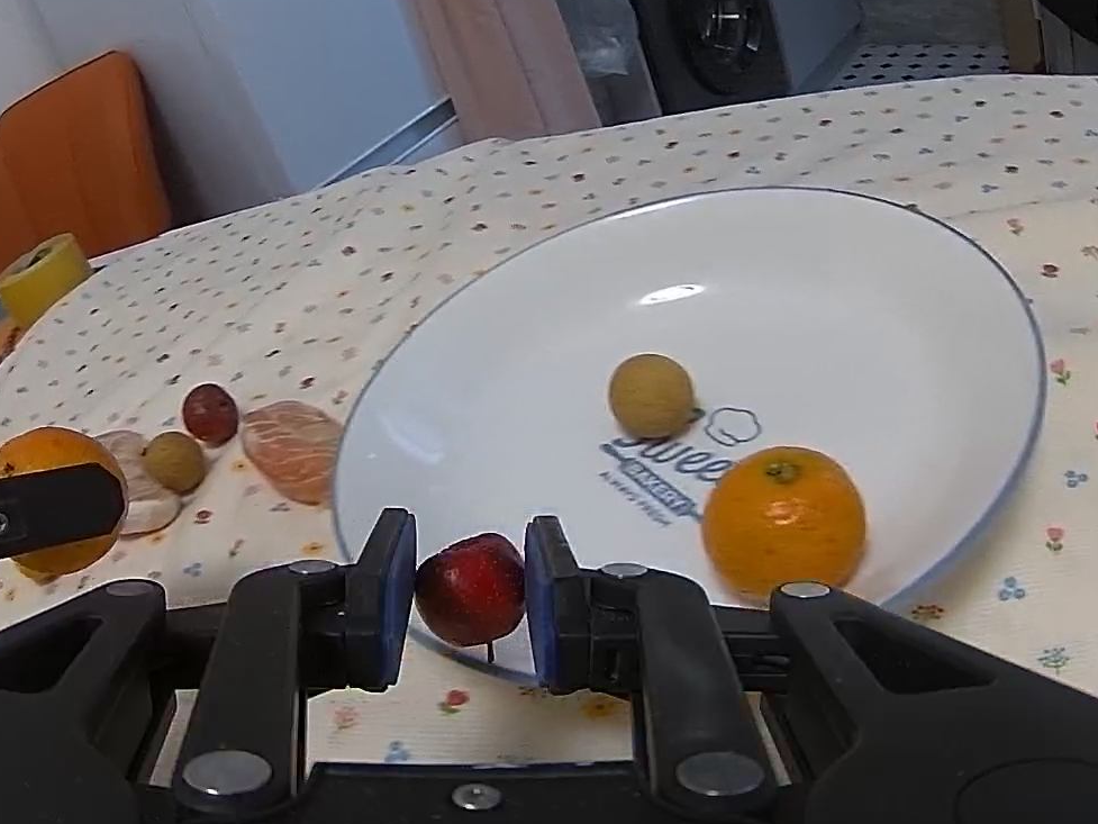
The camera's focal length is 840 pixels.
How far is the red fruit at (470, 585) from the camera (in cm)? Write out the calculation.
True span ~ 1.6 cm
Opposite edges: (454, 544), (493, 641)
Apparent span = sqrt((493 - 454)**2 + (641 - 544)**2) = 105 px
Depth = focal length * true span / apparent span = 840 * 1.6 / 105 = 12.8 cm
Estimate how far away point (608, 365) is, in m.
0.294
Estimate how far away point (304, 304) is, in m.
0.449
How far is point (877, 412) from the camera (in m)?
0.227
